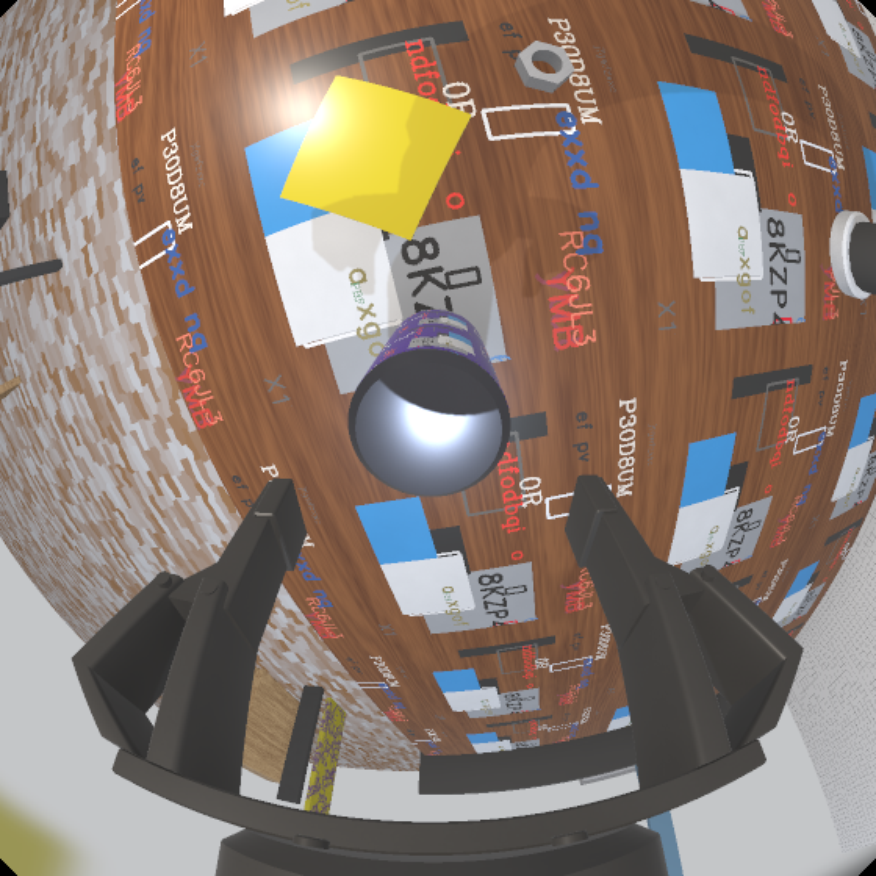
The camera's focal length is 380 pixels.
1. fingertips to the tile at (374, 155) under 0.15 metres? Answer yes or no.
no
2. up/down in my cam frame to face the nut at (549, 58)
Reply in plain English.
Nudge it up.
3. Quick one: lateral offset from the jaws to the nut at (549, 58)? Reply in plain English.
Probably 0.076 metres to the right.
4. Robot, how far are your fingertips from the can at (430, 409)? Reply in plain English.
0.040 metres, roughly.
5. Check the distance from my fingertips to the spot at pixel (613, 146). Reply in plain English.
That's about 0.257 metres.
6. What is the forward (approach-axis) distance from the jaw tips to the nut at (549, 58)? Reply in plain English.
0.155 metres or so.
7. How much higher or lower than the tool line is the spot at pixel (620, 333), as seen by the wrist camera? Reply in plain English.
Jog 0.026 metres up.
